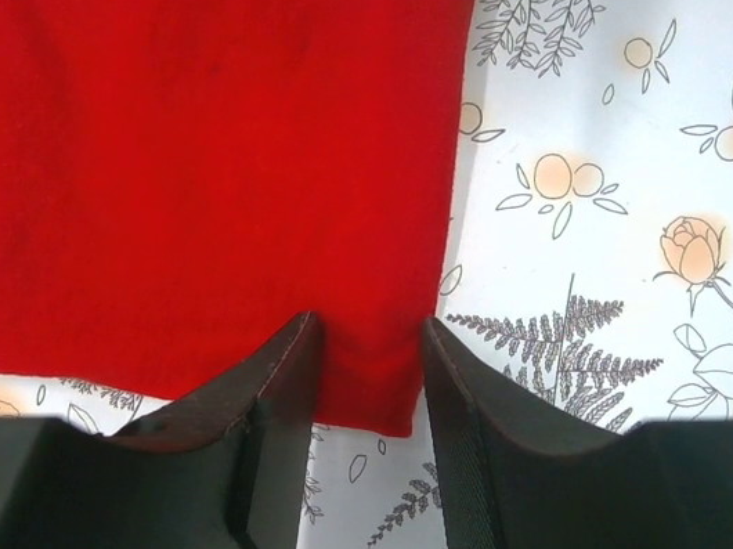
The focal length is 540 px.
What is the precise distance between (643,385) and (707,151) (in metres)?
0.069

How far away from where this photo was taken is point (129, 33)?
0.150m

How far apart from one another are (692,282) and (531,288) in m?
0.045

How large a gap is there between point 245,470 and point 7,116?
13.8 centimetres

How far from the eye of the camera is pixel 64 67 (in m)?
0.152

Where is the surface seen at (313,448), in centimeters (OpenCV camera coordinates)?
(-1.5, 5.0, 15.7)

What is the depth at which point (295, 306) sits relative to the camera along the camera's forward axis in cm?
15.2

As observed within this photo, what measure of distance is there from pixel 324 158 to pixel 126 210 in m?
0.058

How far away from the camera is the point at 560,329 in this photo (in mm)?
153

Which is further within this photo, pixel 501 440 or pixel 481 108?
pixel 481 108

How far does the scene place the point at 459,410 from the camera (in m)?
0.087

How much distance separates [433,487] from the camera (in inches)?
6.12

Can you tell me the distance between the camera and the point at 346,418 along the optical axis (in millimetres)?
155

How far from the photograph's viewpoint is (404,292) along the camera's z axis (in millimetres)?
151

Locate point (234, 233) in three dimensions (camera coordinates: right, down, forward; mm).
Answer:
(-37, -12, 152)

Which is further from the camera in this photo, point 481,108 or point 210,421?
point 481,108

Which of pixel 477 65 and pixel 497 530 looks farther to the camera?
pixel 477 65

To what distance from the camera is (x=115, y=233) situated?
0.503 ft

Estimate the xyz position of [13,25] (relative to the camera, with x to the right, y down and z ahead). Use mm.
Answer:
(-100, -71, 152)

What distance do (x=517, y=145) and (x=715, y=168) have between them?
0.056 m

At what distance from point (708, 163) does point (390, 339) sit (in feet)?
0.338
